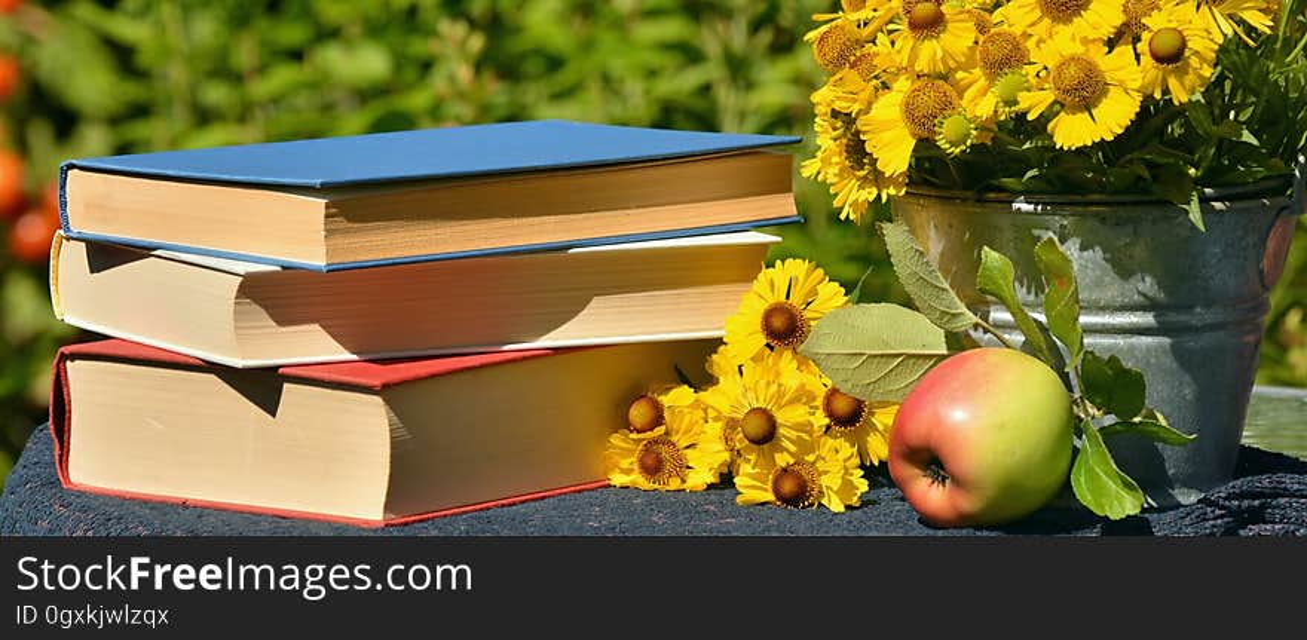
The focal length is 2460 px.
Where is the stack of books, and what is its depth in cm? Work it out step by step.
Position in the image: (395, 311)
Edge pixels: (57, 370), (793, 221)
Size in pixels = √((793 − 57)² + (370 − 221)²) = 751 px
Actual size ≈ 25.6 cm
Depth = focal length × actual size ÷ size in pixels = 2460 × 25.6 ÷ 751 = 83.9 cm
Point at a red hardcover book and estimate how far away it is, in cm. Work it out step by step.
Position in the image: (349, 429)
Edge pixels: (55, 438), (697, 380)
Size in pixels = √((697 − 55)² + (438 − 380)²) = 645 px
Actual size ≈ 21.9 cm
Depth = focal length × actual size ÷ size in pixels = 2460 × 21.9 ÷ 645 = 83.5 cm
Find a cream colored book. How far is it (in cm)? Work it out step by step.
Position in the image: (407, 297)
Edge pixels: (57, 309), (752, 279)
Size in pixels = √((752 − 57)² + (309 − 279)²) = 696 px
Actual size ≈ 23.7 cm
Depth = focal length × actual size ÷ size in pixels = 2460 × 23.7 ÷ 696 = 83.8 cm
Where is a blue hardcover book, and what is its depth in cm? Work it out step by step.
Position in the image: (434, 192)
Edge pixels: (60, 204), (790, 180)
Size in pixels = √((790 − 60)² + (204 − 180)²) = 730 px
Actual size ≈ 25.1 cm
Depth = focal length × actual size ÷ size in pixels = 2460 × 25.1 ÷ 730 = 84.6 cm
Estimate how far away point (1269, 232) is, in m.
0.831
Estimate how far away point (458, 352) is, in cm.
83.1
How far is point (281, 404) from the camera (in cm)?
82.2
